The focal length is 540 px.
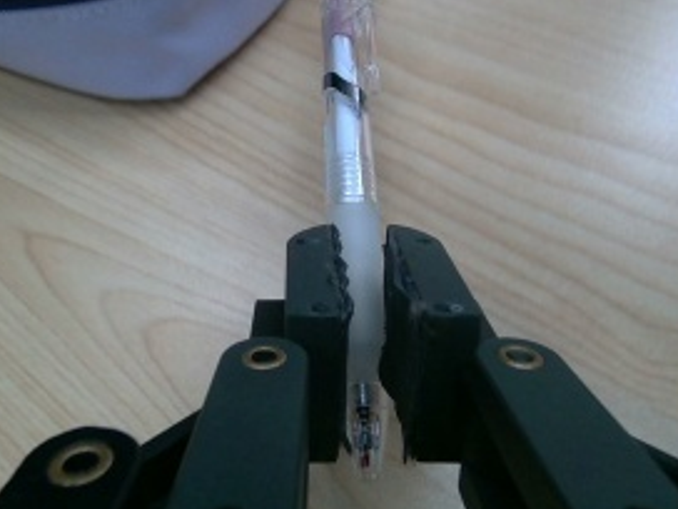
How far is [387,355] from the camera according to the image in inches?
3.50

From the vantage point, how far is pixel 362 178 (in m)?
0.110

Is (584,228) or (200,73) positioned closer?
(584,228)

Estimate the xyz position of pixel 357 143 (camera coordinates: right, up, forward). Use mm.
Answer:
(4, 25, 119)

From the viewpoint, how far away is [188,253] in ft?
0.453

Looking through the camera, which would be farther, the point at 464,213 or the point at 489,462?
the point at 464,213

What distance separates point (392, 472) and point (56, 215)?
11.1 cm

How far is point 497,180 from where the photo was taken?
14.9cm

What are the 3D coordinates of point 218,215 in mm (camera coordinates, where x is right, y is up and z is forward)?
(-33, 10, 144)

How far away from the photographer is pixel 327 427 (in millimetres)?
78

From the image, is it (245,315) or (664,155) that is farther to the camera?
(664,155)

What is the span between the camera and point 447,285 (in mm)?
81

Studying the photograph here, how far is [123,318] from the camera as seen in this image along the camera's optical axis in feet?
0.421

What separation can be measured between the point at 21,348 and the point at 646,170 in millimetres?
167

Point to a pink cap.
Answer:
(342,16)

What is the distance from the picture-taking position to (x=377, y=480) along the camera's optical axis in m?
0.104

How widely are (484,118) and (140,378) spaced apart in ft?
0.389

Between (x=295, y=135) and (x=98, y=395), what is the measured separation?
8.8cm
